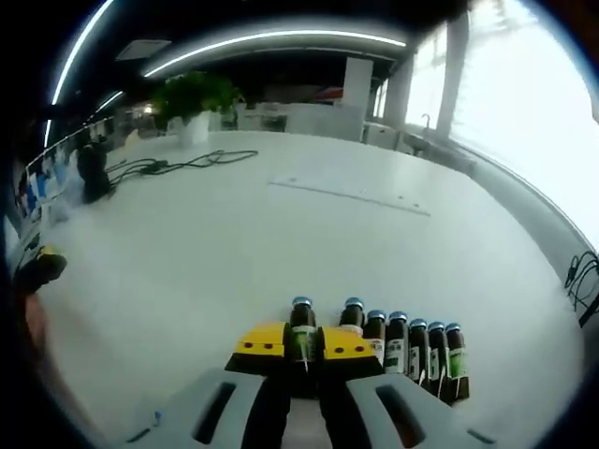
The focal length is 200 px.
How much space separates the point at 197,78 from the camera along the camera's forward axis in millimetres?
426

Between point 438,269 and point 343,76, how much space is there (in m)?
5.26

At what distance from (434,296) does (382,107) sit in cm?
529.5

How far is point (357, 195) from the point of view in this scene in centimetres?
32.8

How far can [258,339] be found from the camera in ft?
0.27

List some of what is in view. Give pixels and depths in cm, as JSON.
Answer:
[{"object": "white table", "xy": [234, 234], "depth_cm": 21.7}]

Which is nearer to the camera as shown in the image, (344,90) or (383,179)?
(383,179)

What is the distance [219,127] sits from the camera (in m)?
4.09

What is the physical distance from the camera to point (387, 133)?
2160mm

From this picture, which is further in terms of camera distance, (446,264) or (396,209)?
(396,209)

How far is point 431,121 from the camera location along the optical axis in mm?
1875

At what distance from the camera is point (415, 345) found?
4.18 inches

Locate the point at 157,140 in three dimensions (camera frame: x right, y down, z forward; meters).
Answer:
(-0.880, -0.523, 0.812)

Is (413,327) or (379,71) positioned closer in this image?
(413,327)

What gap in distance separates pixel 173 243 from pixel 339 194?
0.851 feet

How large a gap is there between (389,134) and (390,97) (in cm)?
283.9

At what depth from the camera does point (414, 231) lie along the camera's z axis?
0.25m

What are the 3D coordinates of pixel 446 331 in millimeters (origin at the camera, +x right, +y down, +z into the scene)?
(109, 80, 113)
